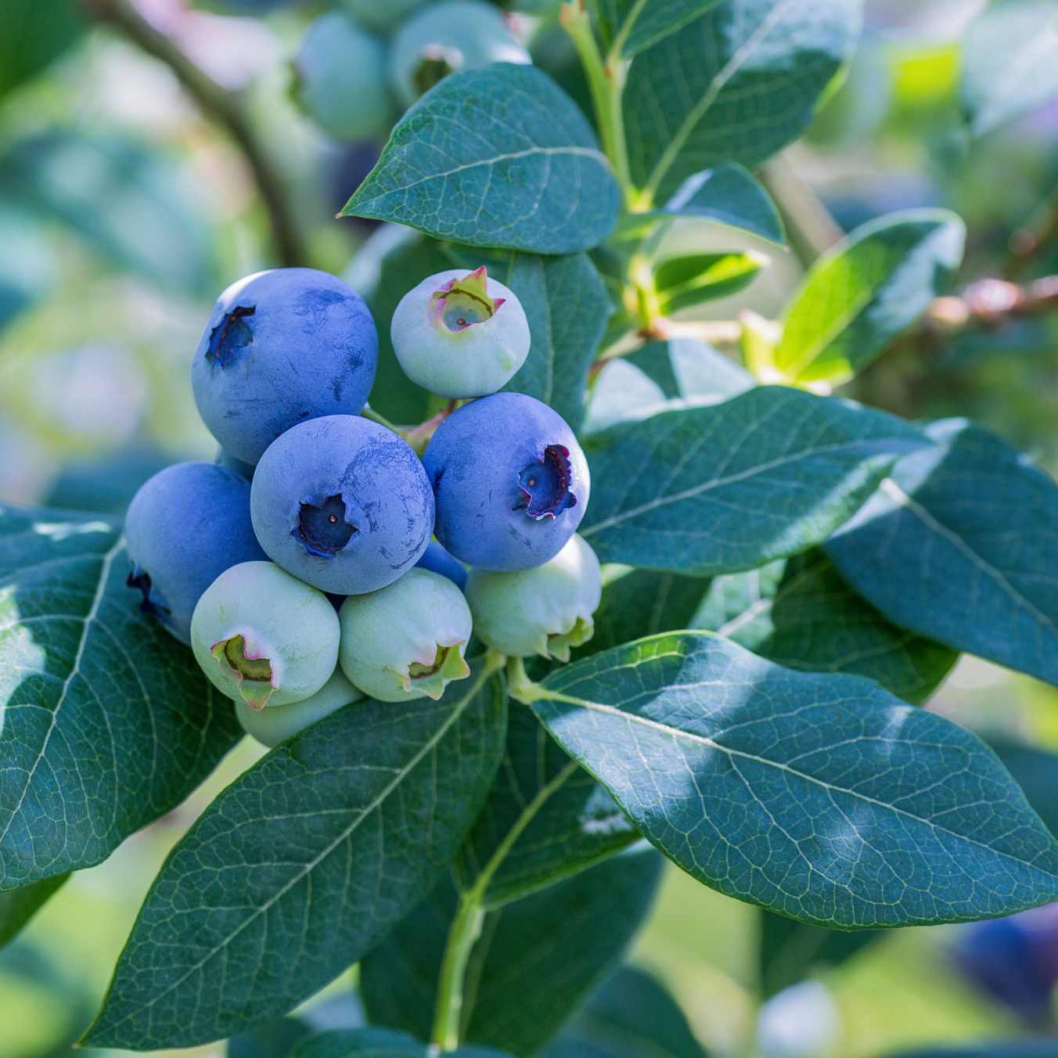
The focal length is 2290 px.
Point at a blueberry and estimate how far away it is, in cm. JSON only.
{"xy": [282, 357], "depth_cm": 18.4}
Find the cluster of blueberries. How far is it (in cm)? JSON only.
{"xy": [361, 501], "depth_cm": 17.6}
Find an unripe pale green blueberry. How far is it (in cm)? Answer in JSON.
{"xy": [265, 635], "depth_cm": 18.0}
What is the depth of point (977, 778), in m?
0.182
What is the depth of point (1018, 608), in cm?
21.5
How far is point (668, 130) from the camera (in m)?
0.230
